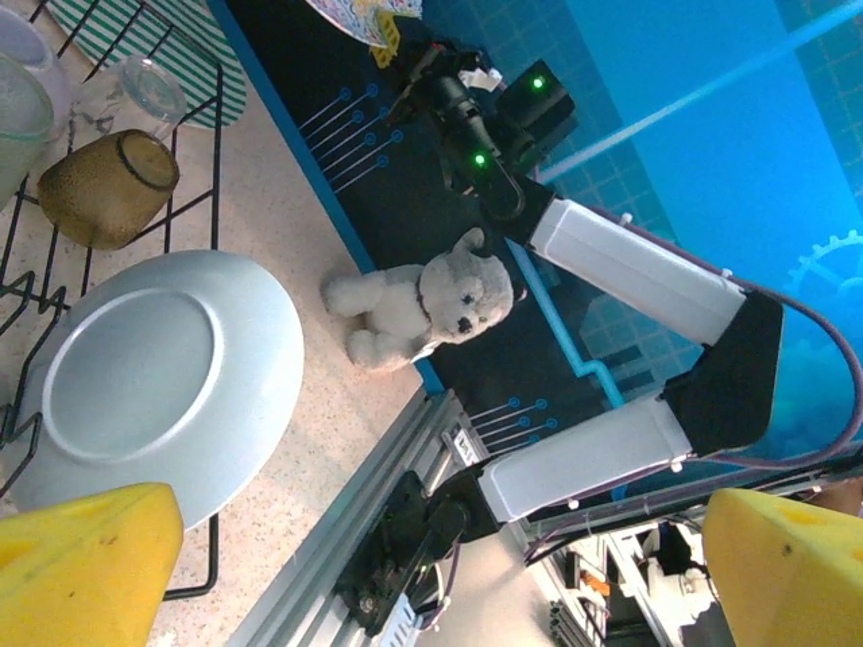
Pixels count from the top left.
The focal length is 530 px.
Relative to the brown cup, is a rightward gripper move in the camera view a move away from or toward it?
away from
Does hugging the left side of the frame give more or less clearance from the white plate at pixel x=166, y=378 than hugging the right side?
less
